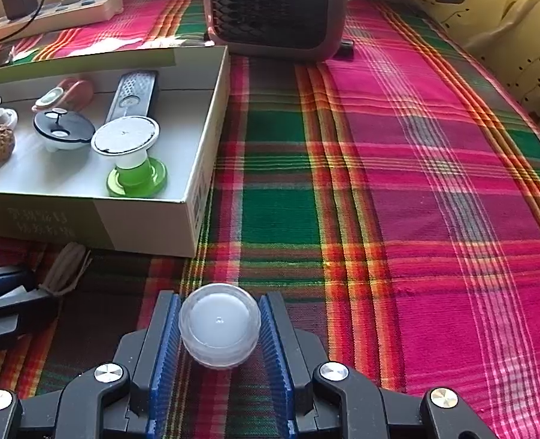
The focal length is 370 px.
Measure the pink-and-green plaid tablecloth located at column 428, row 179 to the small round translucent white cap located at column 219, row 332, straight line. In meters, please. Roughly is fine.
0.15
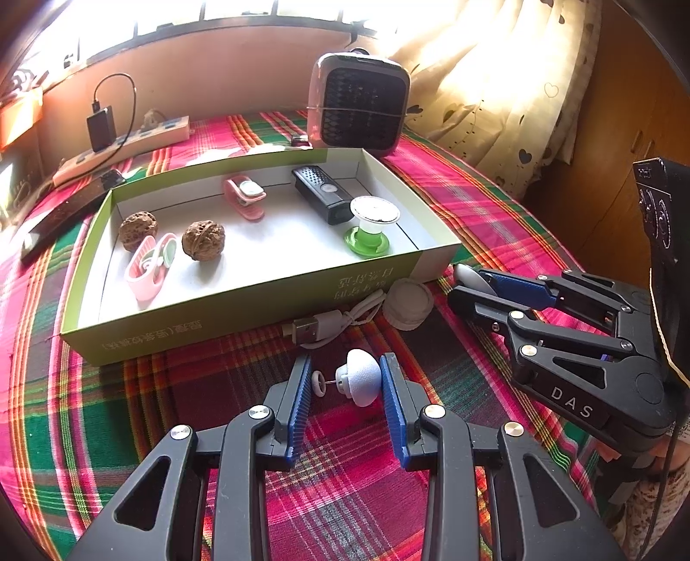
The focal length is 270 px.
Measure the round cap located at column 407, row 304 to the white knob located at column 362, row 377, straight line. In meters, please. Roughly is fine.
0.06
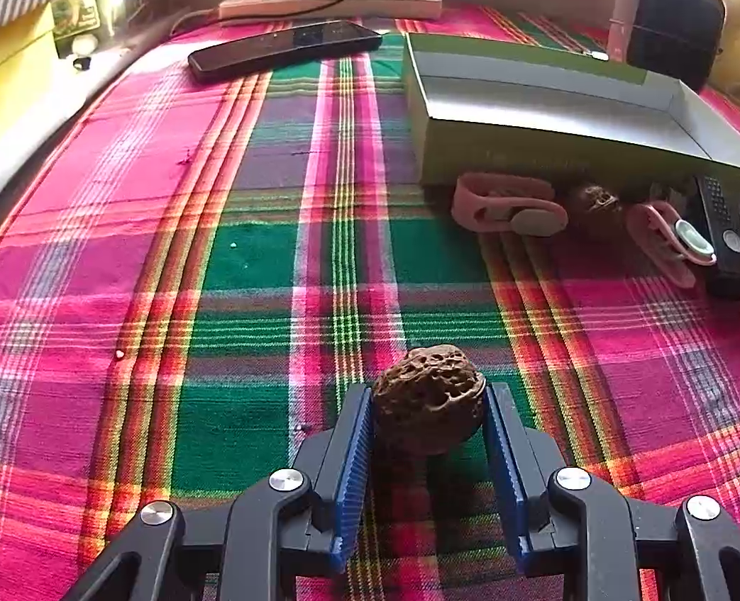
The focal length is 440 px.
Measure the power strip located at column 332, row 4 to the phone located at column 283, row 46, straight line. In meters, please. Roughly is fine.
0.15
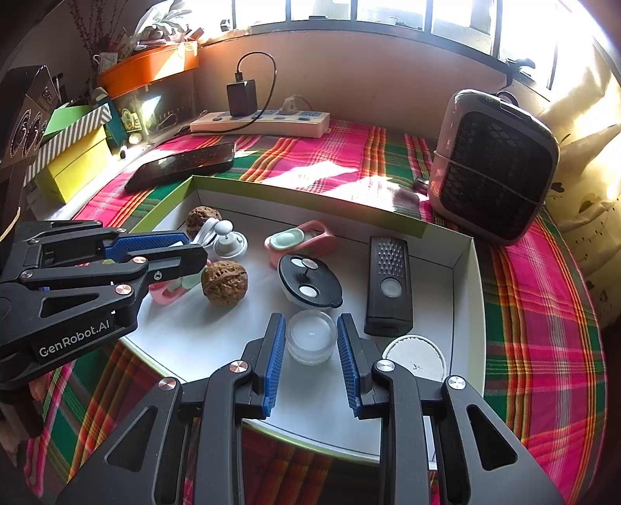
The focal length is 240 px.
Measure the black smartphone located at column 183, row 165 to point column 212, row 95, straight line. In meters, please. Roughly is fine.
0.36
